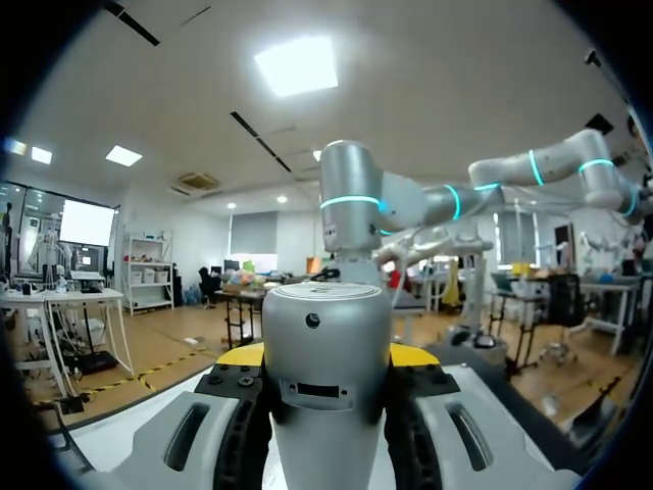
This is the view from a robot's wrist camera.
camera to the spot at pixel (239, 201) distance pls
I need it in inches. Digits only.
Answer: 179.2
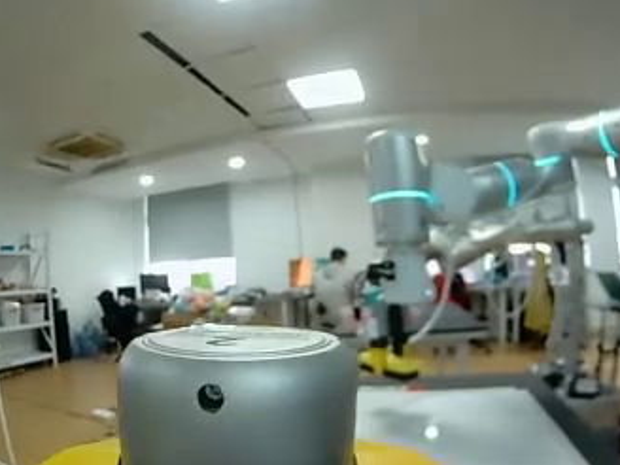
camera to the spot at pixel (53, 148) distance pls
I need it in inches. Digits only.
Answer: 150.3
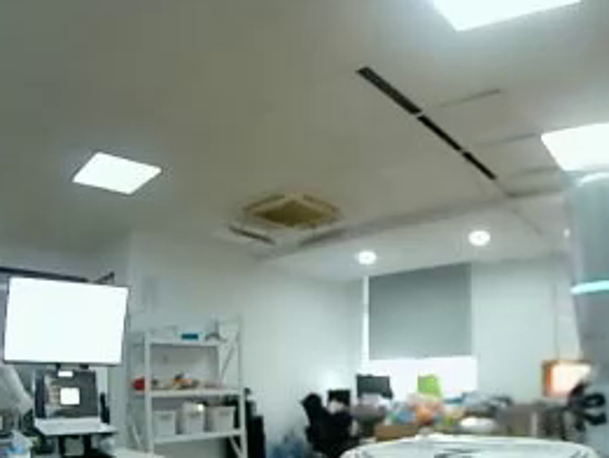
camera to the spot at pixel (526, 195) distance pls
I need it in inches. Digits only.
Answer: 154.0
